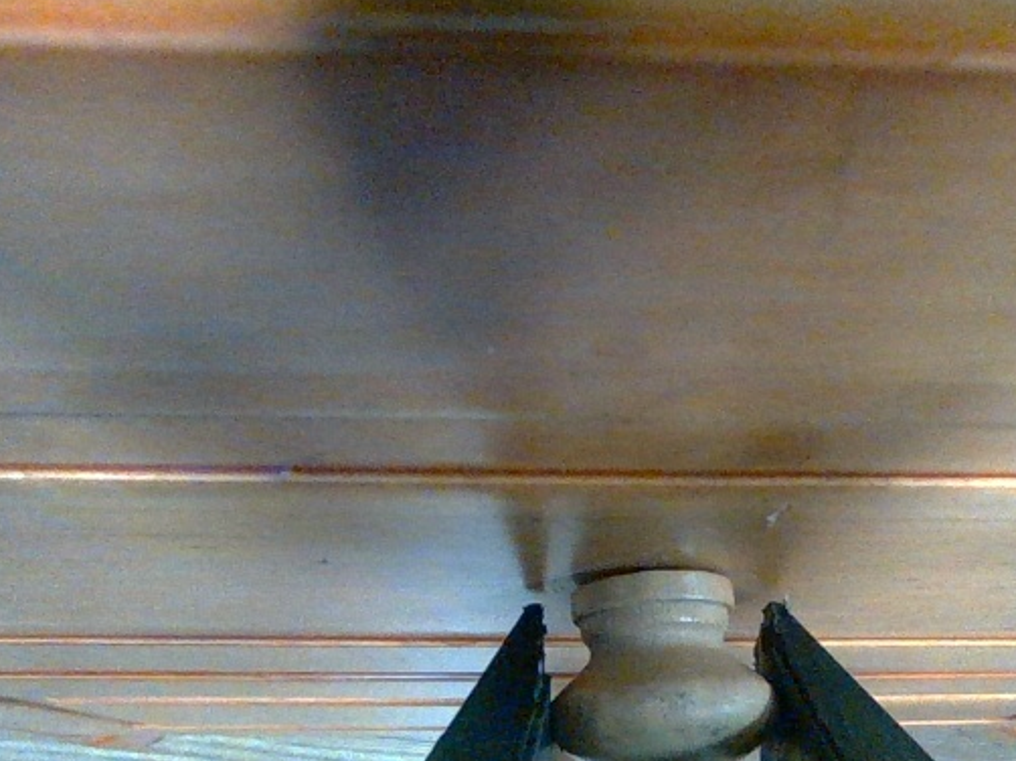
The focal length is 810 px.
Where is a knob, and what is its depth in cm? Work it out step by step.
Pixel: (662, 687)
Opposite edges: (563, 689), (736, 655)
Apparent size = √((736 - 563)² + (689 - 655)²) = 176 px
Real size ≈ 1.8 cm
Distance from the camera = focal length × real size / apparent size = 810 × 1.8 / 176 = 8.3 cm
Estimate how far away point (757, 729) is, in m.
0.07
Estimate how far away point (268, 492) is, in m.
0.07
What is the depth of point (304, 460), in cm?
6.6
